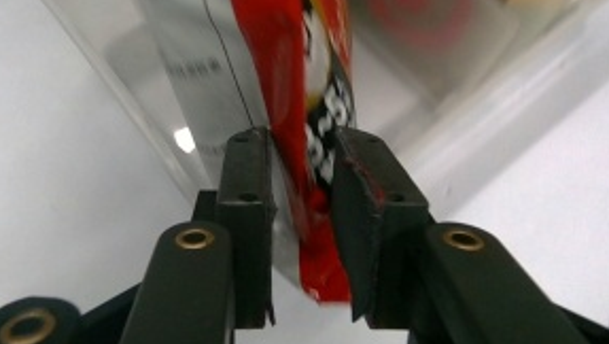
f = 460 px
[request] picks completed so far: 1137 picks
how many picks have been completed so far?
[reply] 1137 picks
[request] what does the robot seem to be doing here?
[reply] it seems to be picking up or moving a packet with its gripper.
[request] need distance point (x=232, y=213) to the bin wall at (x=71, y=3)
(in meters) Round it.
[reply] approximately 0.19m
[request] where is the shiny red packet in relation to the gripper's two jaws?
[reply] between the two jaws
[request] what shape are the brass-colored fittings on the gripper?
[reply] they're round, like little rings.
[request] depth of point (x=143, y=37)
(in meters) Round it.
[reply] approximately 0.20m
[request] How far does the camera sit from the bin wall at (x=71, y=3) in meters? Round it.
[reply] approximately 0.21m
